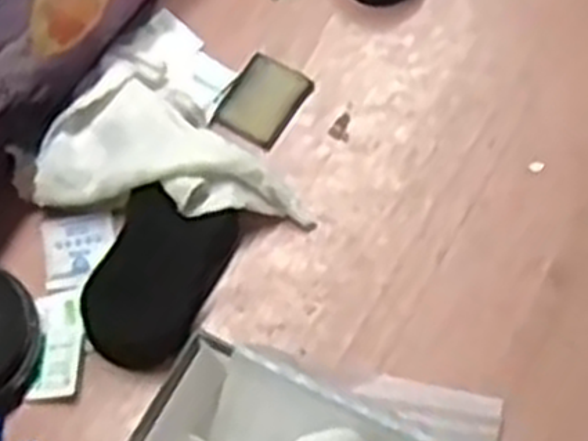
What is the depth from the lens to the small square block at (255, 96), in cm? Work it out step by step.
Opposite edges: (287, 65), (236, 137)
True size across the view ≈ 5.9 cm
Apparent size = √((287 - 236)² + (137 - 65)²) = 88 px
Focal length ≈ 1110 px
Depth = focal length × true size / apparent size = 1110 × 5.9 / 88 = 74.4 cm
